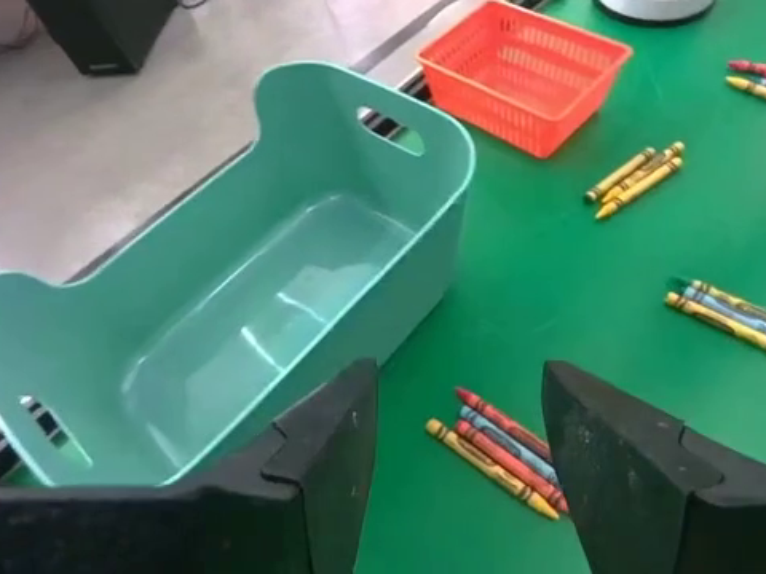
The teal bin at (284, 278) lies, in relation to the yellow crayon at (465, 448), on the left side of it in the image.
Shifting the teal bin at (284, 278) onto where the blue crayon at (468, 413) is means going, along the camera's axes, 0.14 m right, 0.09 m down and 0.08 m back.
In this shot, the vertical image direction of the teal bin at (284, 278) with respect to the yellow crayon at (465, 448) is up.
